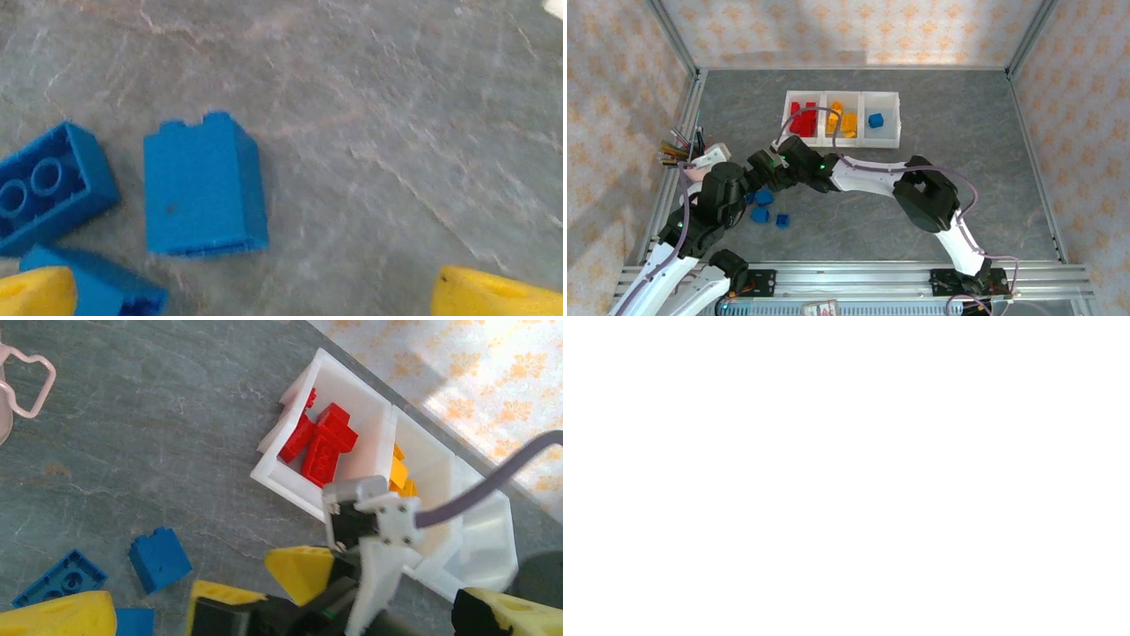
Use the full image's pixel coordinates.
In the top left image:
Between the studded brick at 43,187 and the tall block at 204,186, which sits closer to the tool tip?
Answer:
the tall block
